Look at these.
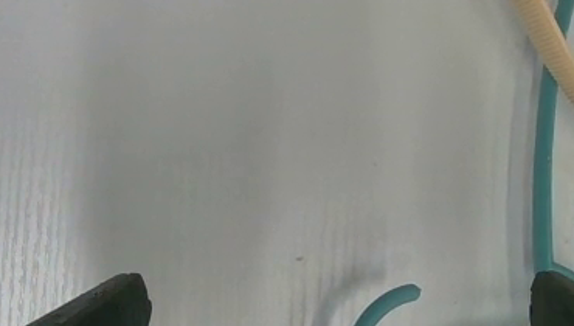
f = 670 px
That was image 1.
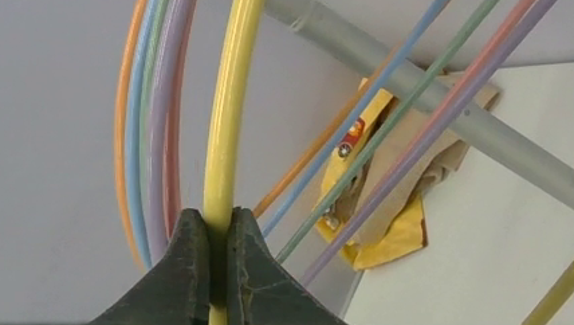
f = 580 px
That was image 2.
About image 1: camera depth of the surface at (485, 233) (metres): 0.268
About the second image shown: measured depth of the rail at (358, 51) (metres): 0.331
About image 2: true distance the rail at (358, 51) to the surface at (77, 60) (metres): 0.455
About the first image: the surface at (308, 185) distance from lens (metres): 0.254
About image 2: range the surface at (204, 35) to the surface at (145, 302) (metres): 0.688
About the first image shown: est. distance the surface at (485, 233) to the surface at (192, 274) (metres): 0.118
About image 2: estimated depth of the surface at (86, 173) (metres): 0.691
